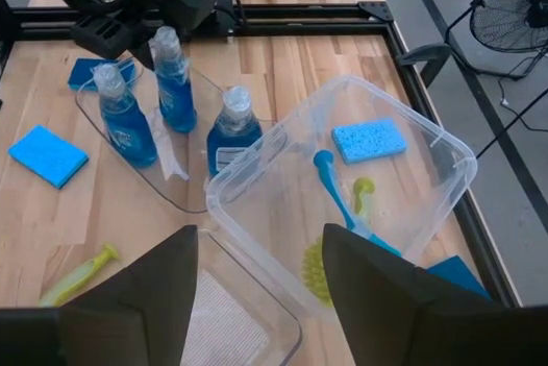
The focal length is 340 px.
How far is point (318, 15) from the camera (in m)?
0.692
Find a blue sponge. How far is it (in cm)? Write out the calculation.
Location: (50, 156)
Opposite edges: (36, 172), (59, 137)
Span in the image = sqrt((59 - 36)^2 + (172 - 137)^2) = 42 px
True span: about 6.3 cm
Distance = focal length * true span / span in the image = 340 * 6.3 / 42 = 51.0 cm
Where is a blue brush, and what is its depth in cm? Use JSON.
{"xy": [323, 159], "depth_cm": 50.3}
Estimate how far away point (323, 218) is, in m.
0.481
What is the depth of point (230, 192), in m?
0.368
